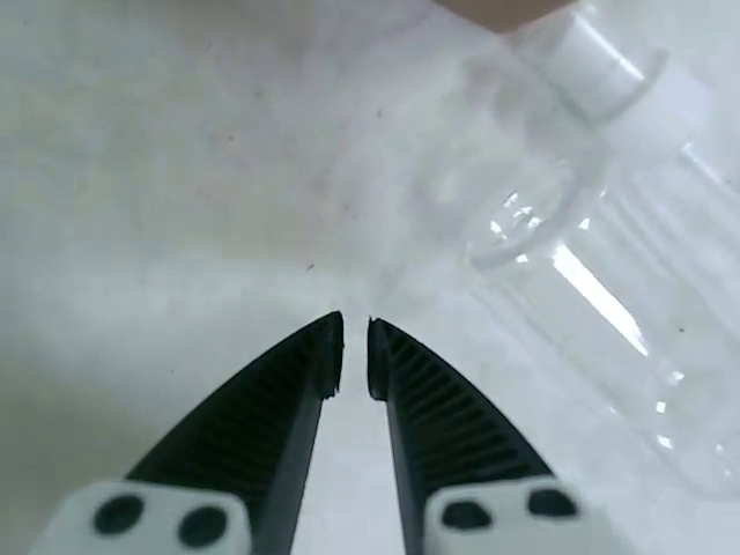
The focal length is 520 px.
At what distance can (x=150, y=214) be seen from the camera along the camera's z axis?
14.3 cm

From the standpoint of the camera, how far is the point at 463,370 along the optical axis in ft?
0.530

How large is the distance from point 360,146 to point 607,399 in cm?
11.2

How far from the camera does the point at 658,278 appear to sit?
160 mm

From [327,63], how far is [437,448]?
0.101 metres

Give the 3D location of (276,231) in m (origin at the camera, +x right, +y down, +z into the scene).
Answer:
(-0.029, -0.013, 0.147)

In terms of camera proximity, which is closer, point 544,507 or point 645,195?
point 544,507

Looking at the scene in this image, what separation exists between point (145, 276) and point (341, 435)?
0.075 metres

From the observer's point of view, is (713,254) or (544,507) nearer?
(544,507)

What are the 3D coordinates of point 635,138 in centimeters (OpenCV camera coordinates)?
(7.3, -4.0, 14.9)

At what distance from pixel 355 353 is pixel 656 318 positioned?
0.094 m

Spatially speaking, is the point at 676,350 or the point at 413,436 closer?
the point at 413,436

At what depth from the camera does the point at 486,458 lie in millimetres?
90

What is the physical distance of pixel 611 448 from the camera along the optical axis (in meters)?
0.173

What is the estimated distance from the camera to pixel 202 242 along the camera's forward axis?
146 mm

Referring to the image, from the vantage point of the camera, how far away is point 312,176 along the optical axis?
14.4 cm

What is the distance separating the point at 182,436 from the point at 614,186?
13.1cm

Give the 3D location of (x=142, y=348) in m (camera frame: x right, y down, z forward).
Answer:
(-0.069, 0.021, 0.152)

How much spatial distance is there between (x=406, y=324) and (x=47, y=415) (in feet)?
0.360

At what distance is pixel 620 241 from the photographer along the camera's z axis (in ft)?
0.512

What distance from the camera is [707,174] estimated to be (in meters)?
0.154
